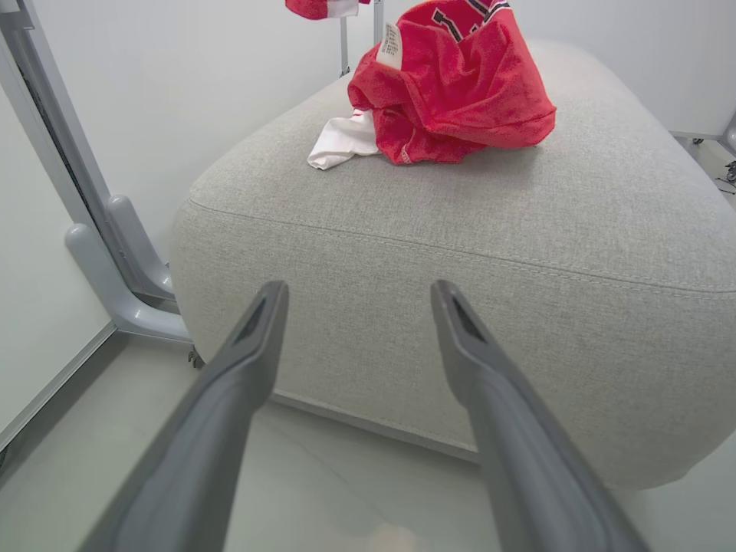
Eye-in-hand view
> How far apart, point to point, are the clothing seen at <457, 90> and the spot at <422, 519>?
Approximately 45.5 cm.
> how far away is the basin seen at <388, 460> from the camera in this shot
No basin in view.
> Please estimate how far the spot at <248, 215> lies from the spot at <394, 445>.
Approximately 35.9 cm.
